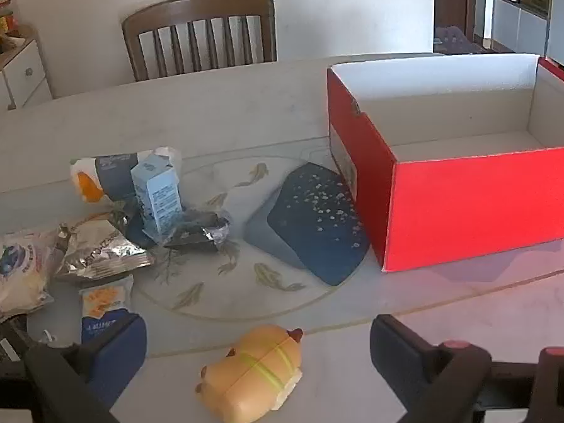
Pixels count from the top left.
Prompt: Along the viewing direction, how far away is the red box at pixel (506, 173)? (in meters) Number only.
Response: 0.32

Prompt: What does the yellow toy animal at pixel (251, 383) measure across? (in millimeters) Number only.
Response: 48

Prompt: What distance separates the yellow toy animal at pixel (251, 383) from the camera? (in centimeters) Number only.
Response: 26

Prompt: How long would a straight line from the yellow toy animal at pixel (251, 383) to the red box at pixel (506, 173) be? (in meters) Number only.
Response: 0.24

